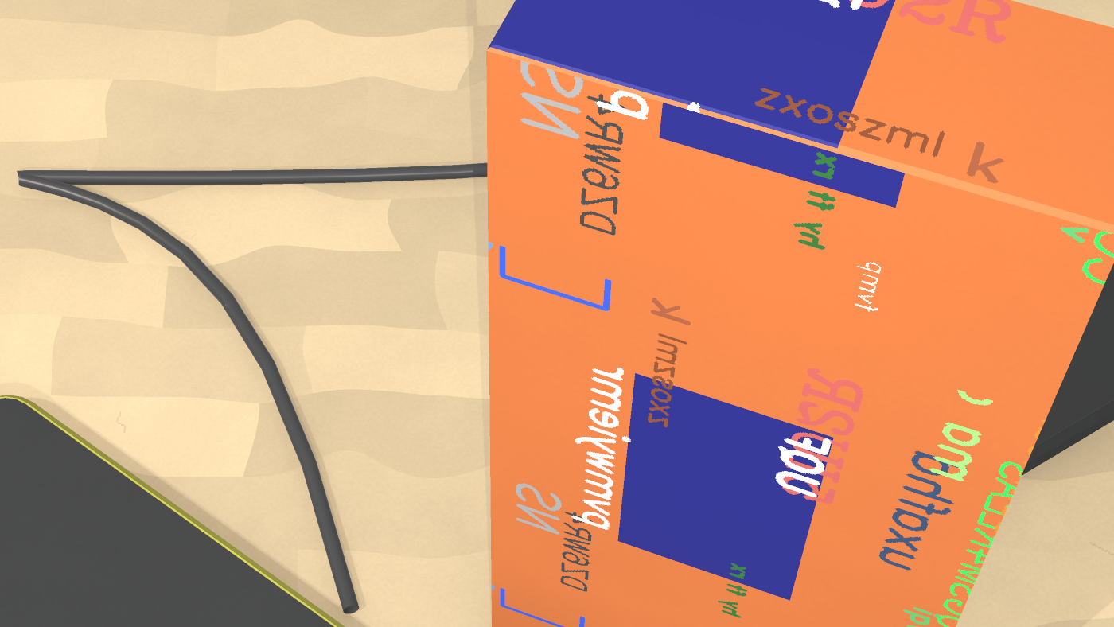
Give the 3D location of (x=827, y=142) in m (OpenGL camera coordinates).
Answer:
(0.035, 0.022, -0.235)

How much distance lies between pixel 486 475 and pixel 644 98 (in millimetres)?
187

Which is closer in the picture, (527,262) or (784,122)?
(784,122)

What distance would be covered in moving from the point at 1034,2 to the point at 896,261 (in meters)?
0.29

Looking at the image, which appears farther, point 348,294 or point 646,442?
point 348,294

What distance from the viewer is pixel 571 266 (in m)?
0.27

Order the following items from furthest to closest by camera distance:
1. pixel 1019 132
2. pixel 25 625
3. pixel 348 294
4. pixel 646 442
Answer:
pixel 348 294
pixel 25 625
pixel 646 442
pixel 1019 132

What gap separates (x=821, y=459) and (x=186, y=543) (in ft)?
0.53

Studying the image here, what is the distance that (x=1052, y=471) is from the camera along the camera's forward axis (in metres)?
0.42

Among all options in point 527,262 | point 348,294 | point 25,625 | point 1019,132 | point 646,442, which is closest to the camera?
point 1019,132

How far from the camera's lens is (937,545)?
29.5cm

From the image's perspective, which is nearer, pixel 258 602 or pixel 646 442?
pixel 646 442

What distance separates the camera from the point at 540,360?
29.7 cm

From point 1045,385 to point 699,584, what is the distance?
0.10 m

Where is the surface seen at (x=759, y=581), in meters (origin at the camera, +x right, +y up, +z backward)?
(0.037, -0.048, -0.325)

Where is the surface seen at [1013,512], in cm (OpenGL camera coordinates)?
(10.4, -4.5, -41.0)

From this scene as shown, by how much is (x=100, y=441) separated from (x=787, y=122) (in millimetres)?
231

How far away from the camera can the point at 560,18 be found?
0.25m

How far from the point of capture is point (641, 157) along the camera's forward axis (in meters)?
0.25

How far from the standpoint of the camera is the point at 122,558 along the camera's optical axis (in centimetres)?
38.8

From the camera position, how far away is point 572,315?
28.4 centimetres

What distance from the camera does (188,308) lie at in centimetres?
43.9

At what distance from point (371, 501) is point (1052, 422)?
15.8 centimetres
